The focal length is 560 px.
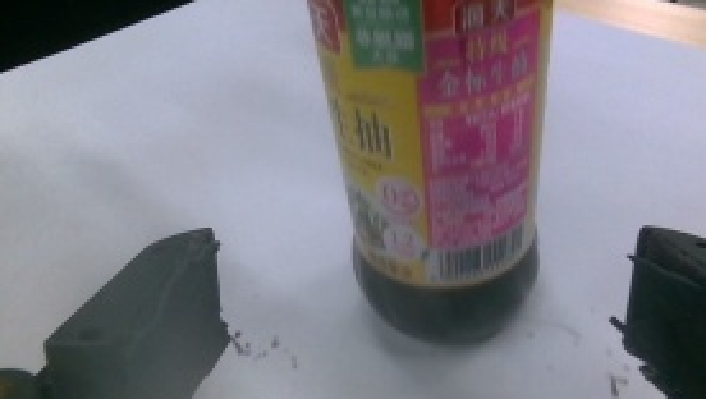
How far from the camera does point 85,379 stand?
6.5 cm

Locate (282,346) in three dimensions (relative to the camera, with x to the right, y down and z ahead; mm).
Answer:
(-26, 54, 204)

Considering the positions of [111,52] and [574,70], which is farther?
[111,52]

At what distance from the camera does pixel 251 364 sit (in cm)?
20.0

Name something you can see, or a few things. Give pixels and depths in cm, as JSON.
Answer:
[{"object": "bottle", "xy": [433, 121], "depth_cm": 13.1}]

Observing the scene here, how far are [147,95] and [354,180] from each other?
275 millimetres

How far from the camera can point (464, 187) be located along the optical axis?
0.143 metres

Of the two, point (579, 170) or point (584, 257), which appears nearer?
point (584, 257)

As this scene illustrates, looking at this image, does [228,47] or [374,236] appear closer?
[374,236]

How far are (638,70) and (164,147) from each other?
0.275m

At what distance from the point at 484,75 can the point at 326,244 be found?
13.4 cm

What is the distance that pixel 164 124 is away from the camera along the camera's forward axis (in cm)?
35.0

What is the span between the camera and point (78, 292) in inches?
9.61

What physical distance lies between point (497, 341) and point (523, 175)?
7.0 centimetres

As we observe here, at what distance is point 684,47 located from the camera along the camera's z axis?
0.324 m

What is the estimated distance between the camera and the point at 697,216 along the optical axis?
8.73 inches

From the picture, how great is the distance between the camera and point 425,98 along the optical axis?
12.7 cm

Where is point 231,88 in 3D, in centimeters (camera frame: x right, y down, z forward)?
(-8.0, -7.3, 37.4)
